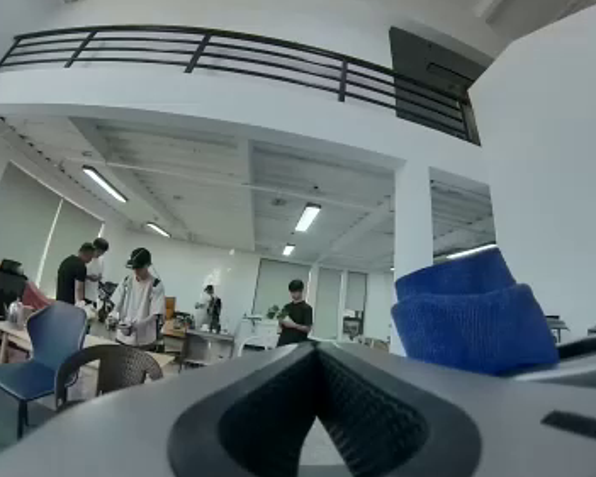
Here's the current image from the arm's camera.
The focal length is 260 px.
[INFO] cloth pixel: <469, 321>
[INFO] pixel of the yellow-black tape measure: no yellow-black tape measure visible
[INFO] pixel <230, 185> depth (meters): 3.5
